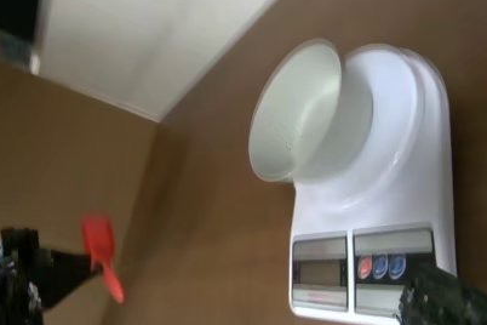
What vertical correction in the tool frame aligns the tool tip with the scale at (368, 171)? 7.2 centimetres down.
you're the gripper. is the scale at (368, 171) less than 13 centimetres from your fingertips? No.
